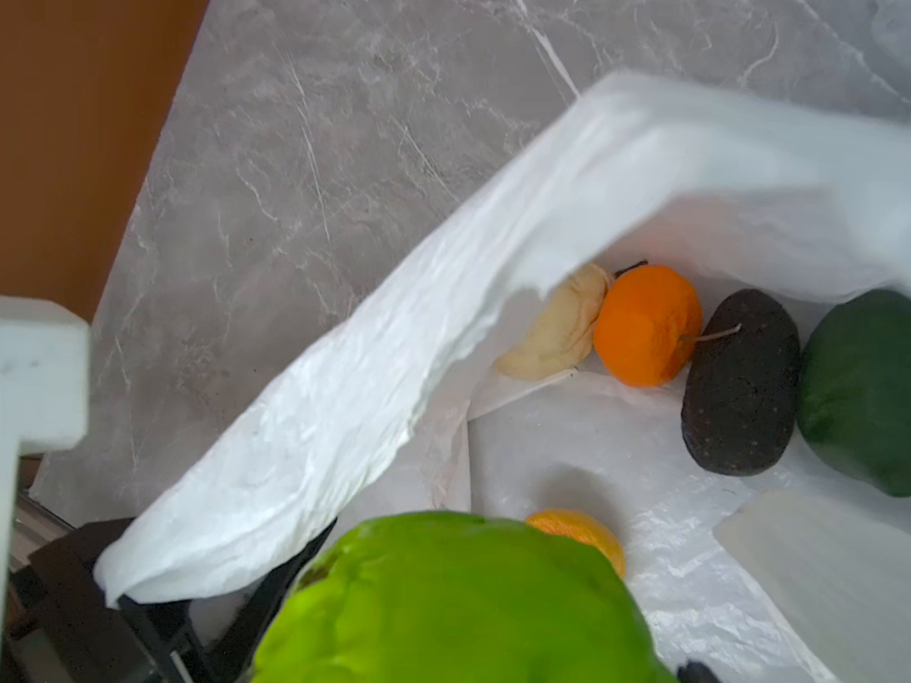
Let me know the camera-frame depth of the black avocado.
269 mm.
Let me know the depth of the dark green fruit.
238 mm.
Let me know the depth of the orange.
290 mm.
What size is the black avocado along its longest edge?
89 mm.
